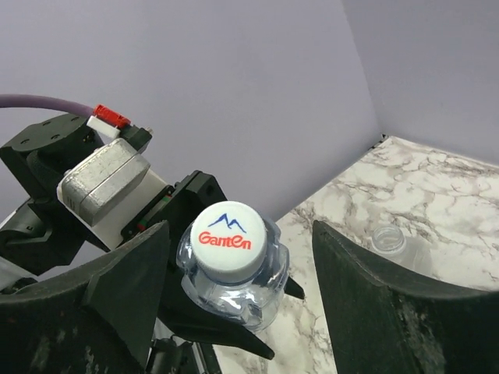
Query: Please determine the vector pointing from the gripper's fingertips to the bottle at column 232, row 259, with components in centimeters along the camera axes (x right, y down, z forward).
Result: (-0.1, 0.7, -3.3)
